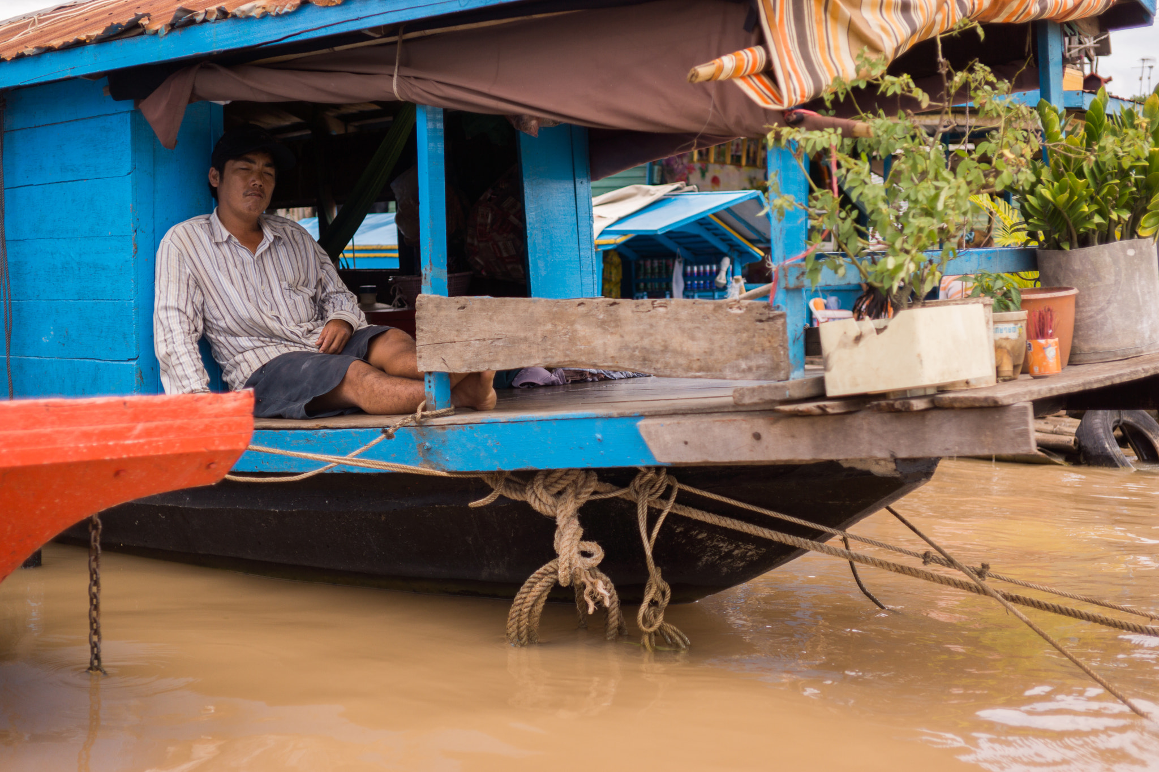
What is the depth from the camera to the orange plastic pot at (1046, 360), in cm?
284.0
